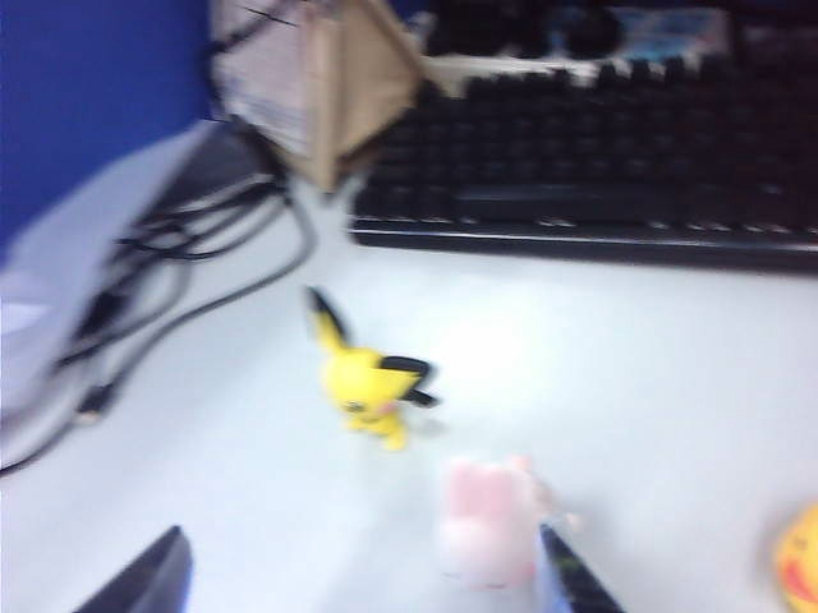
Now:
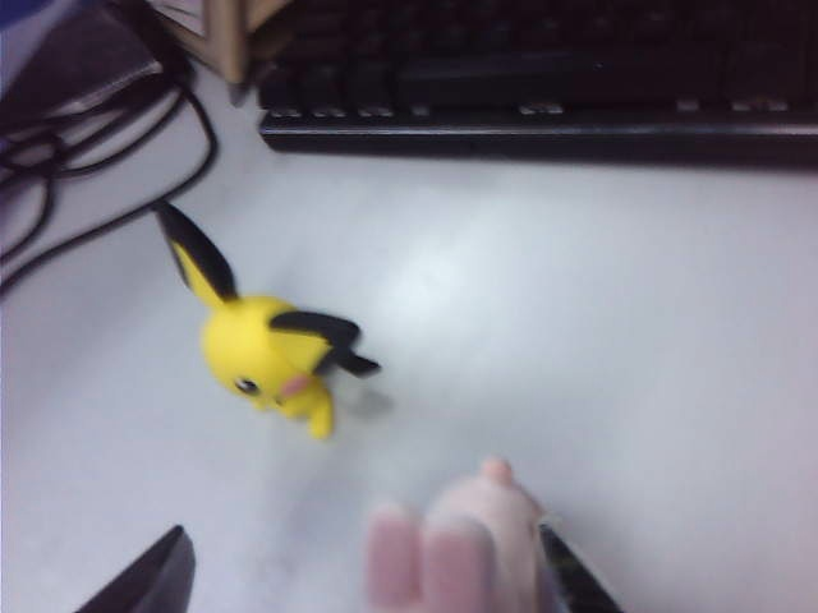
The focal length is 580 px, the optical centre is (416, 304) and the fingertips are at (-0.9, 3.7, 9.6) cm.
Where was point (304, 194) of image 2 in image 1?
[381, 278]
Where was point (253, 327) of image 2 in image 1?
[361, 367]
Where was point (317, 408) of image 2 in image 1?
[394, 429]
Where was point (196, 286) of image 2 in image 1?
[320, 340]
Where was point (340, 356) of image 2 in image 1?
[415, 391]
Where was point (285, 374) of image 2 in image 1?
[382, 399]
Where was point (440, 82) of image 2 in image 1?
[483, 202]
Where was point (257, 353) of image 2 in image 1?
[364, 384]
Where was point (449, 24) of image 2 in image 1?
[491, 161]
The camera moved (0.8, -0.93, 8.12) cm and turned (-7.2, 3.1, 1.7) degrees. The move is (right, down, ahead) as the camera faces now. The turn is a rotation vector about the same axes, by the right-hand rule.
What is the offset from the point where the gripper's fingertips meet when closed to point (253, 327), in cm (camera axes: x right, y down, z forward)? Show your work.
Same point in image 1: (361, 367)
Lens distortion: small
Without the rotation = (361, 367) rotated by (7.2, -3.1, -1.7) degrees = (330, 296)
Parallax in x = 330 - 253 = 77 px
Pixels from centre = 330 - 416 = -86 px
Depth = (focal length * move right - pixels from centre * move ahead) / parallax = (580 * 0.8 - (-86) * 8.12) / 77 = (464 - (-698.32)) / 77 = 1162.32 / 77 = 15.1 cm
Right of the camera = (x - centre x) * depth / focal length = (253 - 416) * 15.1 / 580 = -4.2 cm
Down from the camera = (y - centre y) * depth / focal length = (327 - 304) * 15.1 / 580 = 0.6 cm
Offset = (right, down, depth) - fingertips = (-4.2, 0.6, 15.1) - (-0.9, 3.7, 9.6) = (-3.3, -3.1, 5.5) cm
If I closed now, would that point be between the fingertips? no
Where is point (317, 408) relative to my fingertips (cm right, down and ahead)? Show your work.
Same point in image 1: (394, 429)
Lens distortion: small
Without the rotation = (394, 429) rotated by (7.2, -3.1, -1.7) degrees = (366, 356)
Parallax in y = 356 - 408 = -52 px
Pixels from centre = 356 - 304 = 52 px
Depth = (focal length * move down - pixels from centre * move ahead) / parallax = (580 * (-0.93) - 52 * 8.12) / (-52) = (-539.4 - 422.24) / (-52) = -961.64 / (-52) = 18.5 cm
Right of the camera = (x - centre x) * depth / focal length = (317 - 416) * 18.5 / 580 = -3.2 cm
Down from the camera = (y - centre y) * depth / focal length = (408 - 304) * 18.5 / 580 = 3.3 cm
Offset = (right, down, depth) - fingertips = (-3.2, 3.3, 18.5) - (-0.9, 3.7, 9.6) = (-2.3, -0.4, 8.9) cm
If I closed now, would that point be between the fingertips? no
